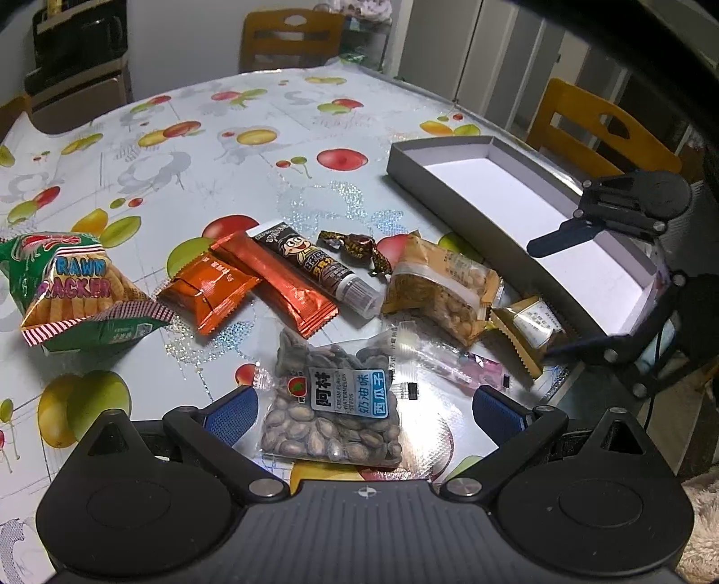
Operator: The black tube @ <314, 265> vs the fruit-print tablecloth @ <314, 117>: is the first one nearer the camera?
Robot: Yes
Operator: What is the depth value of the watermelon seed bag @ <332, 413>?
Robot: It's about 176mm away.
Operator: How far would I have to move to get from the small gold packet @ <525, 327> to the wrapped candy @ <354, 247> in a straight line?
Robot: My estimate is 142mm.
Operator: Looking at this photo, what's the depth of the surface at <209, 550>?
Robot: Estimated at 39mm.
Operator: Range to the small gold packet @ <525, 327>?
Robot: About 223mm.
